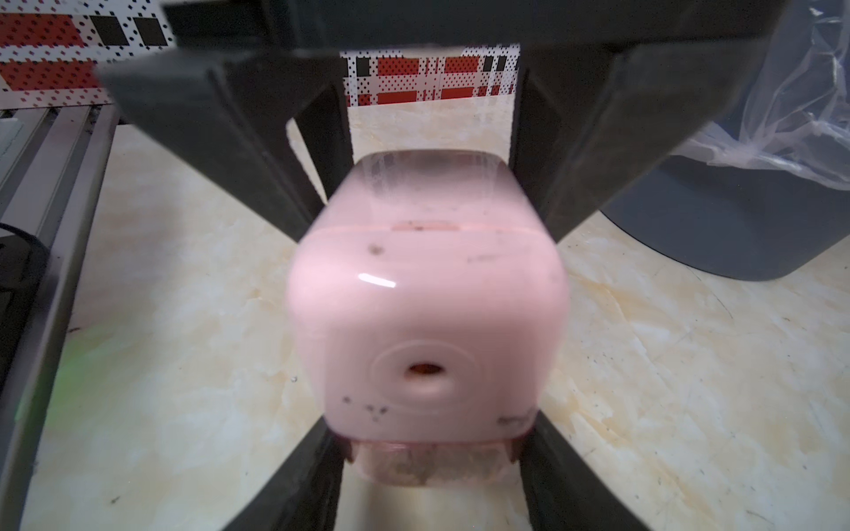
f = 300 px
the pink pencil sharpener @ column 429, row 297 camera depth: 47 millimeters
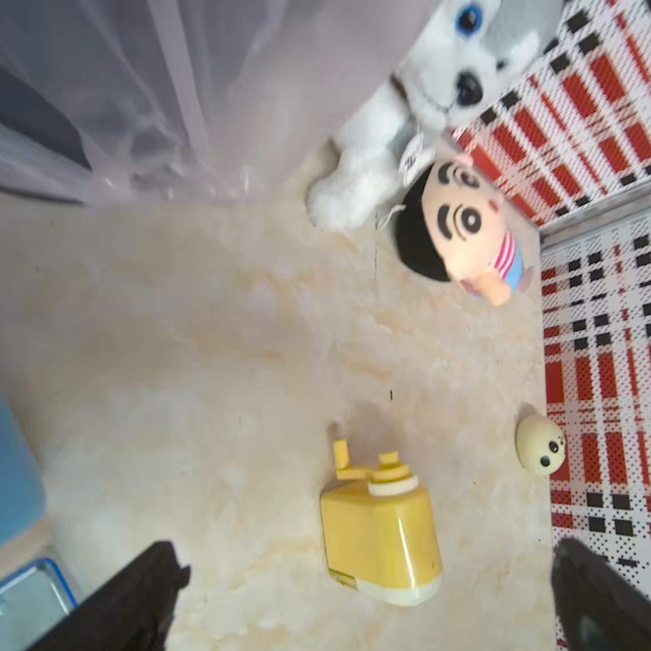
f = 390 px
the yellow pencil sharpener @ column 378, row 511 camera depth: 253 millimeters
